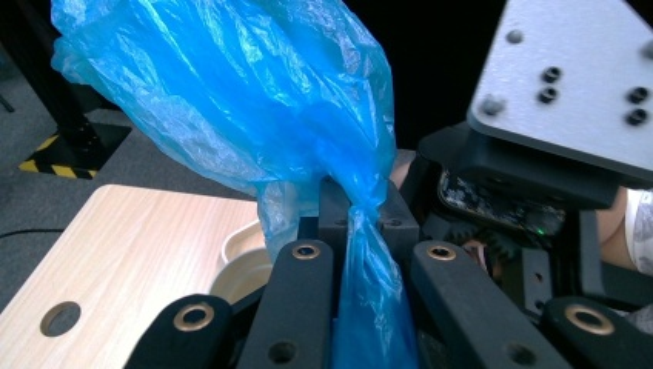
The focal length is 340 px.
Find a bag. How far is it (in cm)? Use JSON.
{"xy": [231, 93], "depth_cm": 10.5}
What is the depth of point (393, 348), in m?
0.075
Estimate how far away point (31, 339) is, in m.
0.454
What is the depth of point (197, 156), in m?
0.116
